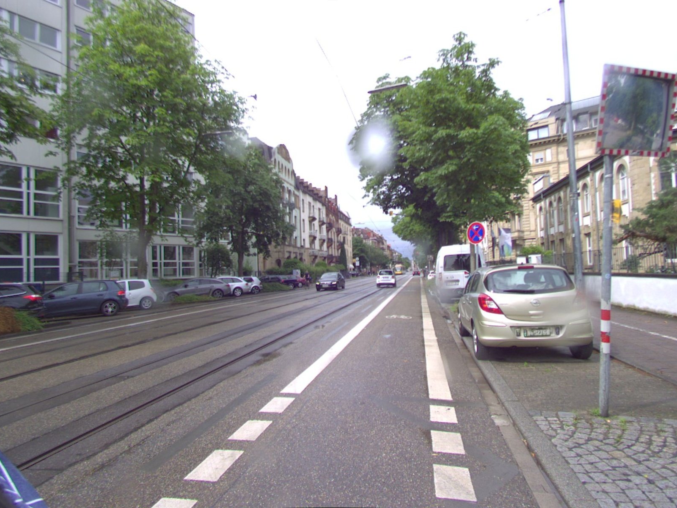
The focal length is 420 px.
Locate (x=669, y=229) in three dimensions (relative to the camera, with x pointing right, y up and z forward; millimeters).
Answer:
(12824, 920, 16432)

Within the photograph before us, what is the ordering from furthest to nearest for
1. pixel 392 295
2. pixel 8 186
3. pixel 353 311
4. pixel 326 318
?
pixel 8 186 → pixel 392 295 → pixel 353 311 → pixel 326 318

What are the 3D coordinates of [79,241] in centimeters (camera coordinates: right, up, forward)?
(-1822, 88, 2954)

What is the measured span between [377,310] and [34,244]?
21.1 meters

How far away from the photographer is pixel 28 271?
78.3 feet

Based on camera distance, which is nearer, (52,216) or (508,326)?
(508,326)

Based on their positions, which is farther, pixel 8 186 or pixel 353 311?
pixel 8 186

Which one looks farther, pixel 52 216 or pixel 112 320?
pixel 52 216

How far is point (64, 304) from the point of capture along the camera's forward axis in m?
16.1

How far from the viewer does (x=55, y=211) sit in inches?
996

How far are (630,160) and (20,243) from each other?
36.6 meters

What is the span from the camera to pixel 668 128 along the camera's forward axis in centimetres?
383

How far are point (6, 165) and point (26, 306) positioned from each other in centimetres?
1419

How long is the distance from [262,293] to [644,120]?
3330 centimetres

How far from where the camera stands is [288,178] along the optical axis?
65.9 meters

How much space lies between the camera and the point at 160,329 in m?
11.6

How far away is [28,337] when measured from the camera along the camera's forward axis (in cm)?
1148

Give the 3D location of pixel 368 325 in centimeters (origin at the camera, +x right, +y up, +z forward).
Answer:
(78, -179, 1087)

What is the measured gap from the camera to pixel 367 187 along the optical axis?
118ft

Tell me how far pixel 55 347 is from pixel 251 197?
25542mm

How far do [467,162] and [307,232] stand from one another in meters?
64.2

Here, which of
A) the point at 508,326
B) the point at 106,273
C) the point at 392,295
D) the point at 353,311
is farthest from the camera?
the point at 106,273

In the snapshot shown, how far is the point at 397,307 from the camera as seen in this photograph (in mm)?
16252
